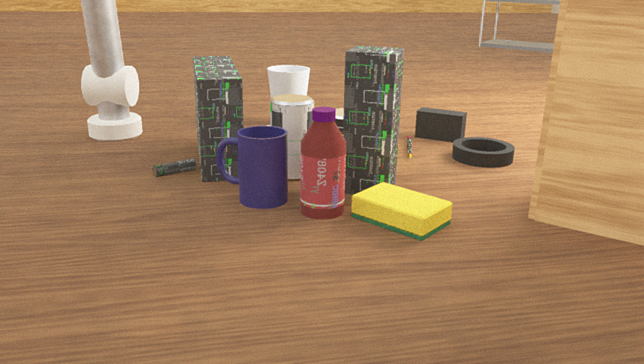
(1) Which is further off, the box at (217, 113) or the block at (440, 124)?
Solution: the block
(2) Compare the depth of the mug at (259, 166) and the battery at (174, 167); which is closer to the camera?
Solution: the mug
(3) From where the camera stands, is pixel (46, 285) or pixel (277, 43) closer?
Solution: pixel (46, 285)
